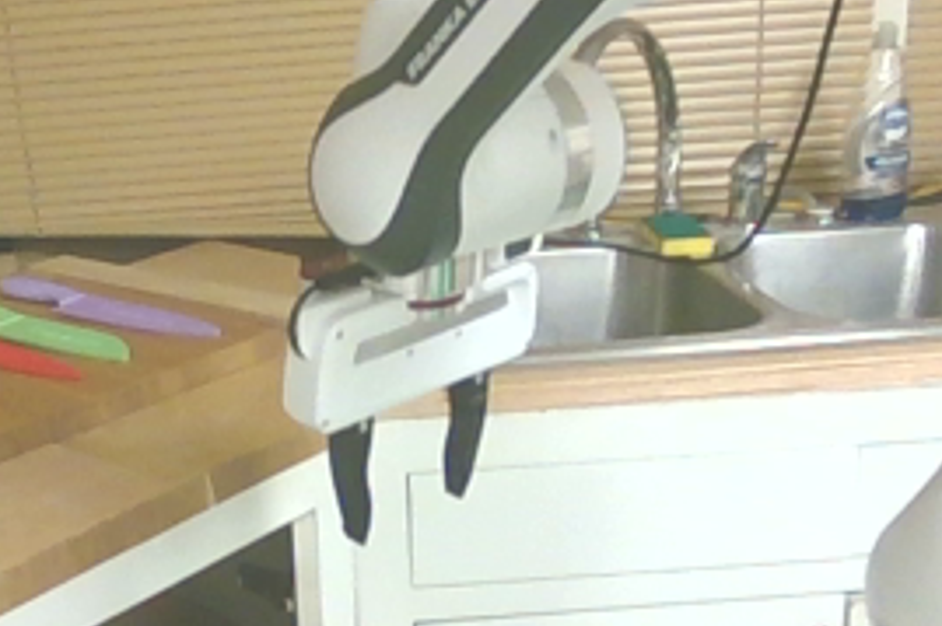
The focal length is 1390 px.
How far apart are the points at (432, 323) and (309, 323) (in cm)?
9.5
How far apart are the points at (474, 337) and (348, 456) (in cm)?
11.5
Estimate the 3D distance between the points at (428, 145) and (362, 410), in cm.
23.8
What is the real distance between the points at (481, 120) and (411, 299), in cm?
22.2
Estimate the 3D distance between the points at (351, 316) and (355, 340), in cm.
1.9
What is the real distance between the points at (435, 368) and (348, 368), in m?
0.08
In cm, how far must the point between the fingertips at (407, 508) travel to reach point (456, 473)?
4.4
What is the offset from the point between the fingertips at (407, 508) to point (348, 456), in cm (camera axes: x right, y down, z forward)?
-4.3, -3.7, -6.2
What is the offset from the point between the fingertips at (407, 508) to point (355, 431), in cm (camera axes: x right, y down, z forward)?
-4.0, -5.3, -7.8
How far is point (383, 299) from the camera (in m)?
0.84
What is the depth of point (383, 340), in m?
0.86
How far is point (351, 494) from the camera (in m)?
0.91
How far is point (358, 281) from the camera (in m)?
0.84
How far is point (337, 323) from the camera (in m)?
0.82
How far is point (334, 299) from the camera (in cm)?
83.4
